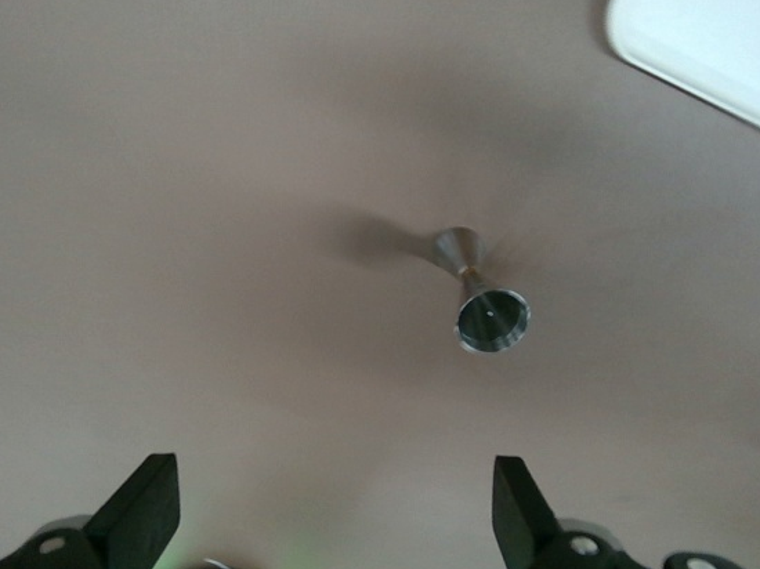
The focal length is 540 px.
Operator: What lateral correction lines the TCP up with the tray at (x=716, y=17)? A rough figure will do. Write numbers in words.
Robot: twenty-five centimetres right
Operator: to reach the jigger at (x=481, y=300) the gripper should move how much each direction in its frame
A rough figure will do. Write numbers in words.
Robot: eight centimetres right / four centimetres up / eighteen centimetres forward
Operator: How far forward of the tool tip is the tray at (x=716, y=17), along the tool axis? A rough figure will do. Write numbers in words.
Robot: twenty-two centimetres
